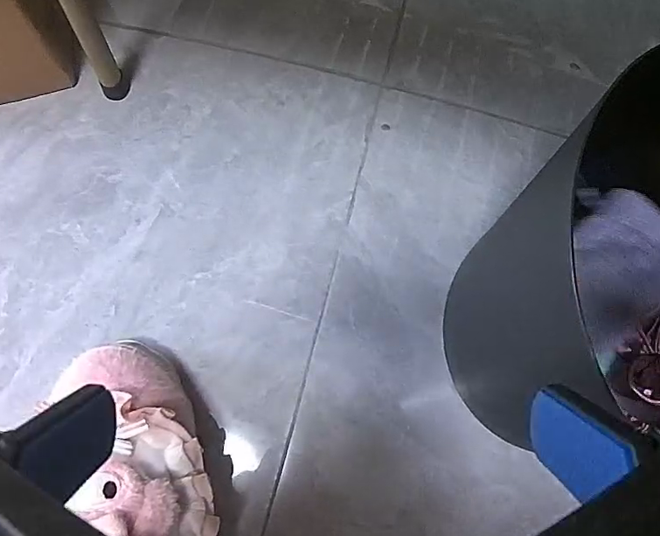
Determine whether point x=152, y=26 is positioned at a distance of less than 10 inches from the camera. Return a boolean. False
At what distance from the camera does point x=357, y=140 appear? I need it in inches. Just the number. 20.8
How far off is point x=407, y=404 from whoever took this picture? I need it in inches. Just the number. 19.2
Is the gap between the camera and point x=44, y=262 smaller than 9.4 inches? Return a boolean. False
